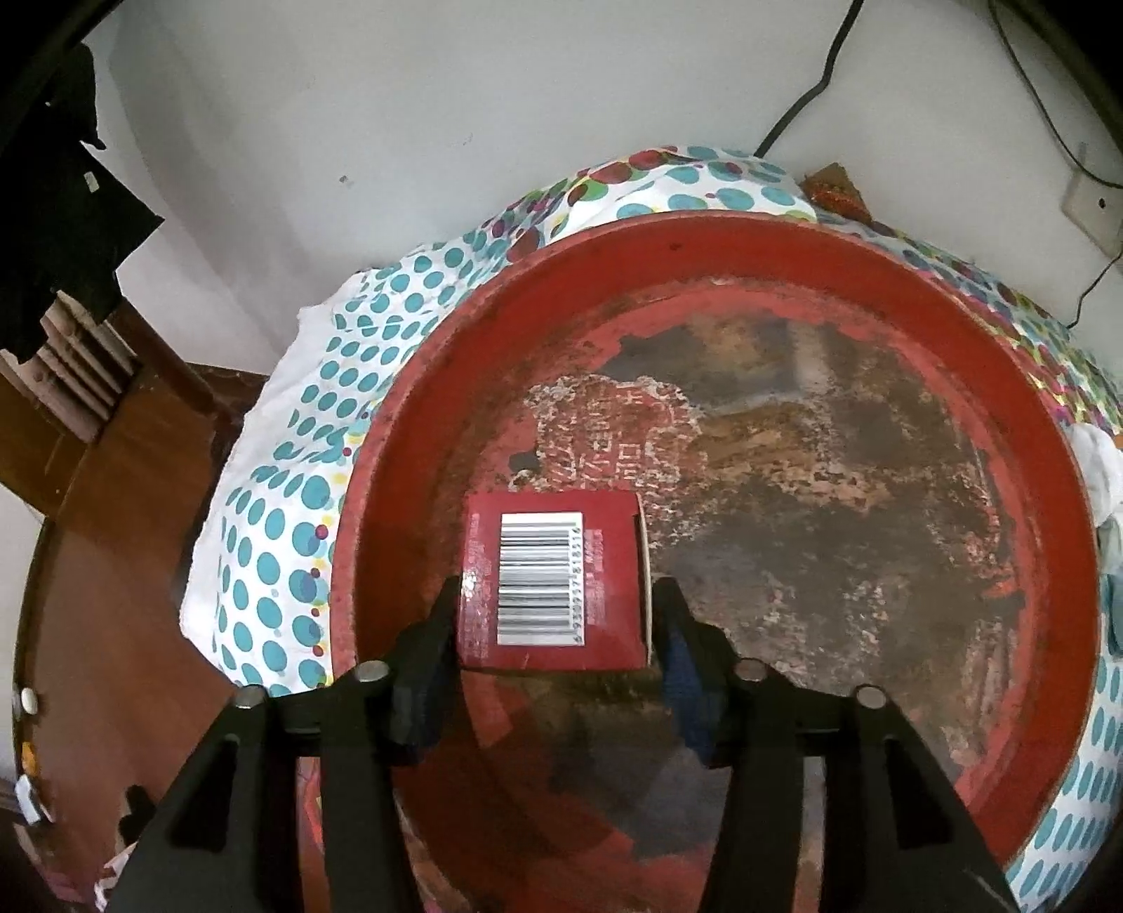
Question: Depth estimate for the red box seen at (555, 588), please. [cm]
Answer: I'd estimate 9.3 cm.

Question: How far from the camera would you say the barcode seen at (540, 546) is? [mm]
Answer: 97 mm.

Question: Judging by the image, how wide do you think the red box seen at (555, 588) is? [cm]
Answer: 4.2 cm or so.

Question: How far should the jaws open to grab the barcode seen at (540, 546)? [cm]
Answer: I'd put it at 1.8 cm.

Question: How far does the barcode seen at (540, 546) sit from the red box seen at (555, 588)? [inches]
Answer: Roughly 0.4 in.

